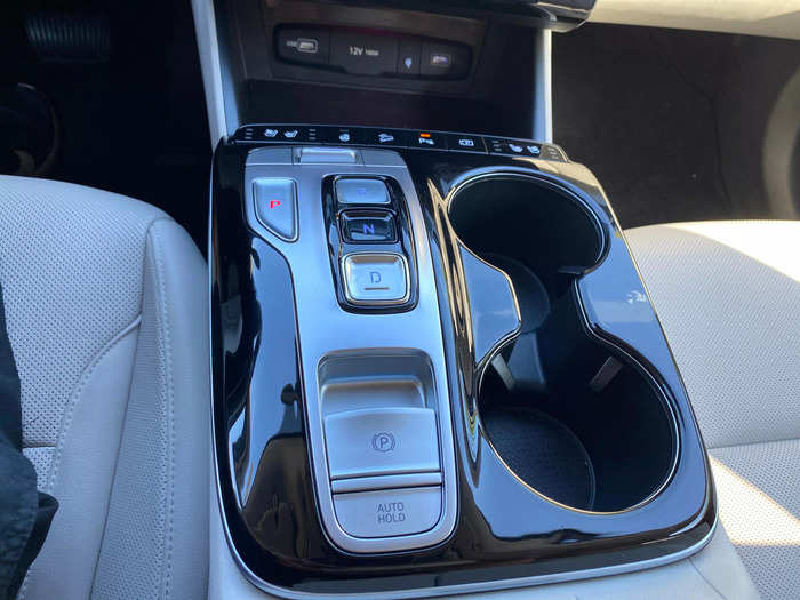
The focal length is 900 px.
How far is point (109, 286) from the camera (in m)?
0.467
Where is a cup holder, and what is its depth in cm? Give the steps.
Position in the image: (554, 357)
Edge pixels: (500, 174), (612, 510)
Apparent span = sqrt((612 - 500)^2 + (510 - 174)^2) = 354 px
Real span: about 18.3 cm
Distance from the camera = focal length * real span / apparent span = 900 * 18.3 / 354 = 46.5 cm
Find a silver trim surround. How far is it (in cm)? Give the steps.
Position in the image: (360, 335)
Edge pixels: (319, 167), (408, 548)
Apparent span = sqrt((408 - 319)^2 + (548 - 167)^2) = 391 px
Real span: about 17.4 cm
Distance from the camera = focal length * real span / apparent span = 900 * 17.4 / 391 = 40.1 cm
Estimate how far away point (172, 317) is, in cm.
45.8
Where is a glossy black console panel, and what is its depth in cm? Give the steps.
Position in the image: (474, 386)
Edge pixels: (214, 373), (694, 424)
Apparent span = sqrt((694 - 214)^2 + (424 - 373)^2) = 483 px
Real span: about 21.2 cm
Distance from the camera = focal length * real span / apparent span = 900 * 21.2 / 483 = 39.5 cm
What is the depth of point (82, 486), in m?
0.428
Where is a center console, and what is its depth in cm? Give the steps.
Position in the image: (436, 370)
Edge pixels: (213, 172), (665, 562)
Apparent span = sqrt((665 - 213)^2 + (562 - 172)^2) = 597 px
Real span: about 27.3 cm
Distance from the camera = focal length * real span / apparent span = 900 * 27.3 / 597 = 41.2 cm
